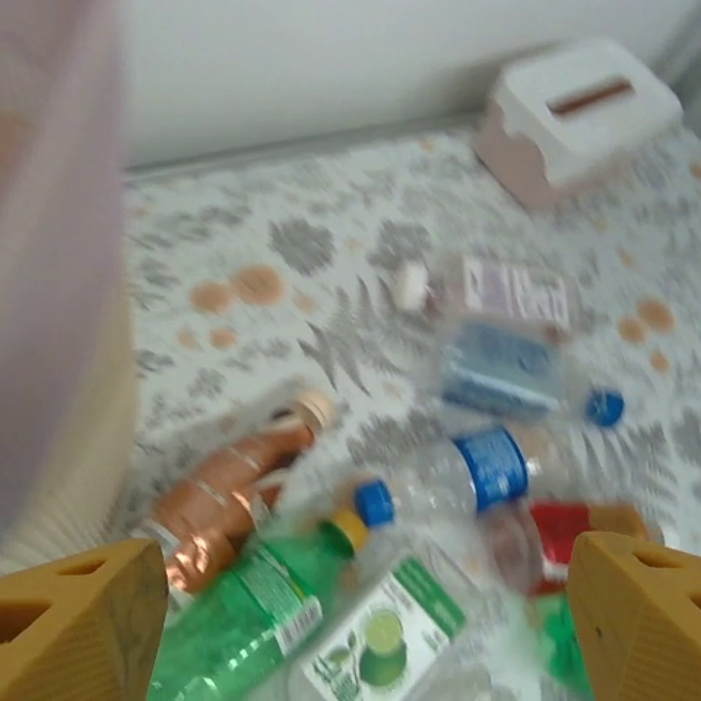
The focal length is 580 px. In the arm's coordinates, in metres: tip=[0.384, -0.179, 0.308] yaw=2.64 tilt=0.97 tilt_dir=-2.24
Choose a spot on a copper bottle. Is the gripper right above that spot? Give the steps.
Copper bottle: at (224, 489)
Where the gripper would land: (264, 636)
Offset right in the picture ~ -0.028 m
Offset up in the picture ~ 0.078 m
Picture right, in the arm's axes = (cos(yaw), sin(yaw)) = (cos(2.64), sin(2.64)) = (-0.877, 0.481)
Picture up, in the arm's axes = (-sin(yaw), cos(yaw)) = (-0.481, -0.877)
Move = offset right * picture right + offset up * picture up = -0.028 * (-0.877, 0.481) + 0.078 * (-0.481, -0.877) = (-0.013, -0.082) m
Goal = tip + move = (0.384, -0.179) + (-0.013, -0.082) = (0.371, -0.261) m
Distance to move = sqrt((-0.013)**2 + (-0.082)**2) = 0.083 m
Lined up (within 0.02 m)? 0.083 >= 0.02, so no
